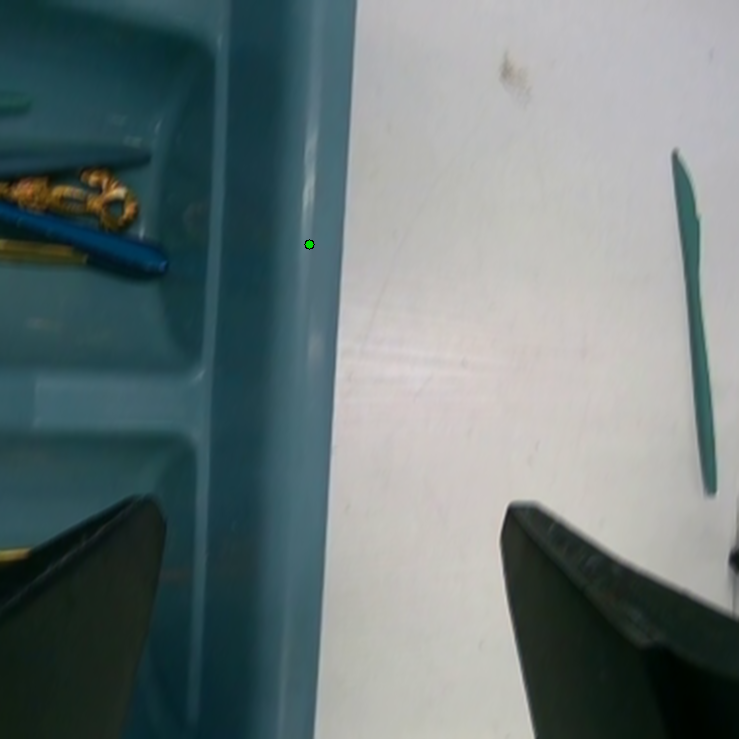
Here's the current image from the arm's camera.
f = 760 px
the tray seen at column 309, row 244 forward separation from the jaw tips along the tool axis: 3.4 inches
